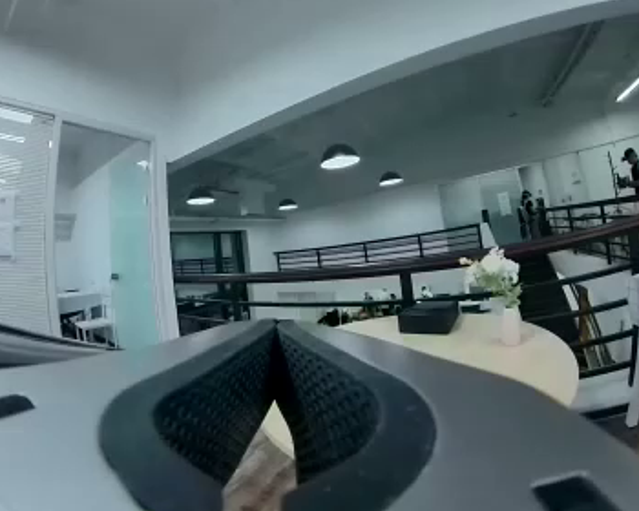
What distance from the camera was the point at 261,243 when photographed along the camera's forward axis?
7081 millimetres

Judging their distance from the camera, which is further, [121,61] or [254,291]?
[254,291]

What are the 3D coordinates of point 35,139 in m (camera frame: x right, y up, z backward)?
(-2.045, 0.719, -1.249)

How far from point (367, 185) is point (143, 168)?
4787mm

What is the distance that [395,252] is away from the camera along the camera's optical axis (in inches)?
252.97

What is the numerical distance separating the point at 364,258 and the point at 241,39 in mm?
5485

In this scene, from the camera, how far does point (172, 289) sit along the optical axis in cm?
232.0

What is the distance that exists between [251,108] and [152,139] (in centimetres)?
110.1

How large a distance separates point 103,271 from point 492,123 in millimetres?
7034

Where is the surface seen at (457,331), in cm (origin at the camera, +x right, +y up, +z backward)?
(52.3, -30.1, -103.6)

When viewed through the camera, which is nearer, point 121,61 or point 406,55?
point 406,55

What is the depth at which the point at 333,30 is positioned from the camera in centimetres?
146.6

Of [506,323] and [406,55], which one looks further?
[406,55]

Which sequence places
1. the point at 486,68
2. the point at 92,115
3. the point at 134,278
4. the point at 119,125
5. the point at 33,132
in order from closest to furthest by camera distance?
the point at 33,132 → the point at 92,115 → the point at 119,125 → the point at 134,278 → the point at 486,68

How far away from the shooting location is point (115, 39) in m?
1.646

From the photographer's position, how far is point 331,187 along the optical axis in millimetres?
6373

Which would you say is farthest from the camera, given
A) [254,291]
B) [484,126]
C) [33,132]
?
[254,291]

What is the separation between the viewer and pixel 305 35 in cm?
156.0

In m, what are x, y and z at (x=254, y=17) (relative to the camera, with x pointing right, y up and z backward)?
(-0.509, 1.990, -1.722)

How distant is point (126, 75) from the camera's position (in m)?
1.821

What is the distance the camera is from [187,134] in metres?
2.179

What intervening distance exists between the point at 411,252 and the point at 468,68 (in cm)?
401.3

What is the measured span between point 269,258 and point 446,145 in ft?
16.306
